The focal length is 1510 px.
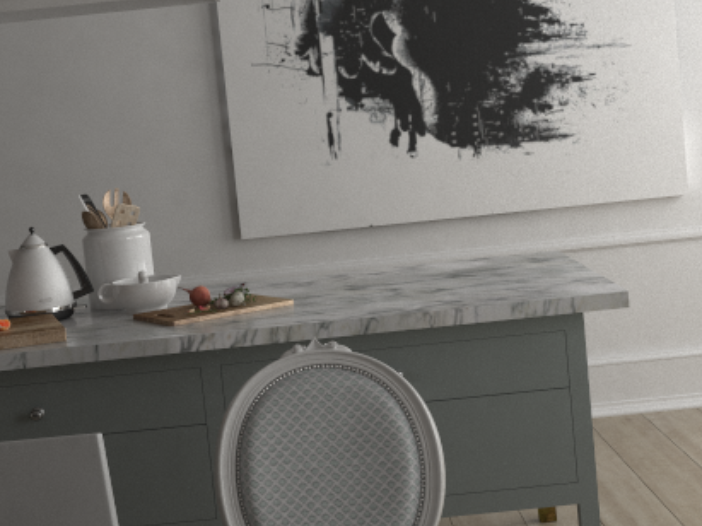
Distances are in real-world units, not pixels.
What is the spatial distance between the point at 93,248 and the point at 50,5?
24.9 inches

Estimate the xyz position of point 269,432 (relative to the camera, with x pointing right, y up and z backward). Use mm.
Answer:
(-128, -265, -2363)

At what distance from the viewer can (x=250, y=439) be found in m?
2.36

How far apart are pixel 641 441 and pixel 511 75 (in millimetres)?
1299

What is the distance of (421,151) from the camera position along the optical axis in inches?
204

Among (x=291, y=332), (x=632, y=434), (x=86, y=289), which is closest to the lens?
(x=291, y=332)

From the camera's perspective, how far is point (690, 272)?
17.5 feet

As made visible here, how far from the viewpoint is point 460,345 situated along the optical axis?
135 inches

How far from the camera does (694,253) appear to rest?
531 cm

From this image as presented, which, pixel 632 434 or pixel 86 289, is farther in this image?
pixel 632 434

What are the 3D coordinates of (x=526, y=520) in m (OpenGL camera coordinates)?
(0.48, -0.71, -4.18)

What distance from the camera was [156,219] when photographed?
17.1ft

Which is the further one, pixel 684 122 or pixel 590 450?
pixel 684 122

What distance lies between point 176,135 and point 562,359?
2.16 meters

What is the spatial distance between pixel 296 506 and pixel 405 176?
294 cm

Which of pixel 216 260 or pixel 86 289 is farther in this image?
pixel 216 260

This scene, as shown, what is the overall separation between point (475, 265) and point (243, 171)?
1378 mm

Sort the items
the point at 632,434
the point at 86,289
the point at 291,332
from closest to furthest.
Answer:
the point at 291,332
the point at 86,289
the point at 632,434

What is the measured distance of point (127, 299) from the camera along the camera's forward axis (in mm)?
3692

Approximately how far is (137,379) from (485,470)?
2.68ft

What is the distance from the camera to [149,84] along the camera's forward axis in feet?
17.0

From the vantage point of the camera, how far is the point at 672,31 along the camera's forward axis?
5183 mm

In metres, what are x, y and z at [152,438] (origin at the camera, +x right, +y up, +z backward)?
(-0.45, -0.40, -3.42)
